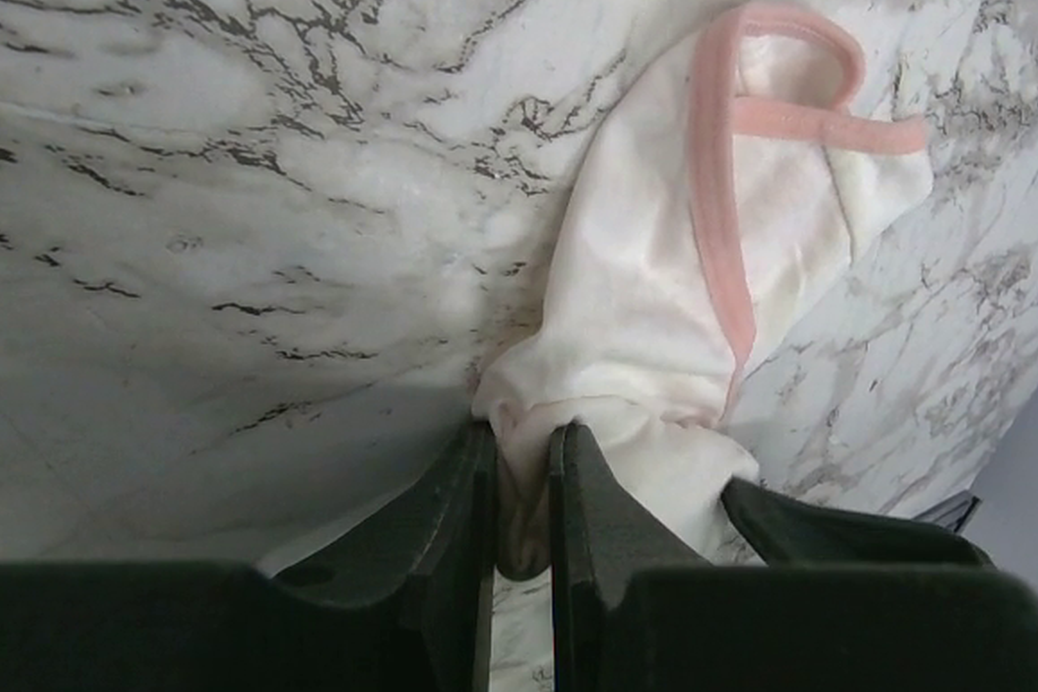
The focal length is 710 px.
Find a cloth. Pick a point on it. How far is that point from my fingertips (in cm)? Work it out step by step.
Where the fingertips would meet: at (526, 440), depth ≈ 14.9 cm
Cloth: at (734, 185), depth ≈ 15.7 cm
Ahead = object depth − fingertip depth = 15.7 − 14.9 = 0.8 cm
Right of the fingertips ≈ 4.6 cm
Down from the fingertips ≈ -5.6 cm
Straight-line distance = √(ahead² + right² + down²) = √(0.8² + 4.6² + (-5.6)²) = 7.3 cm
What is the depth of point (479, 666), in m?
0.108
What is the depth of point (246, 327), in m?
0.104
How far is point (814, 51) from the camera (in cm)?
15.6
